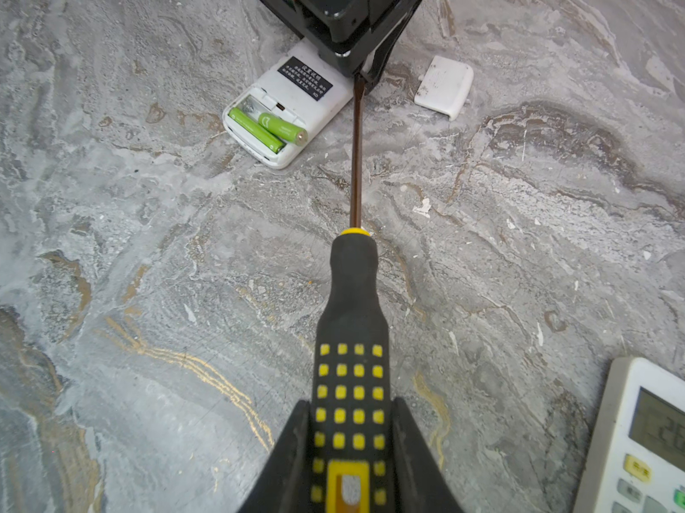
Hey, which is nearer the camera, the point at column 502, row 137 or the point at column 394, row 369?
the point at column 394, row 369
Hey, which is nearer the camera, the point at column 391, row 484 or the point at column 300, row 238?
the point at column 391, row 484
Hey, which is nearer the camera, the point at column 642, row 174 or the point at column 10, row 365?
the point at column 10, row 365
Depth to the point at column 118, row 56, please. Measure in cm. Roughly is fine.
around 22 centimetres
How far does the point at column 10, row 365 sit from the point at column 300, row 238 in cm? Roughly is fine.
around 17 centimetres
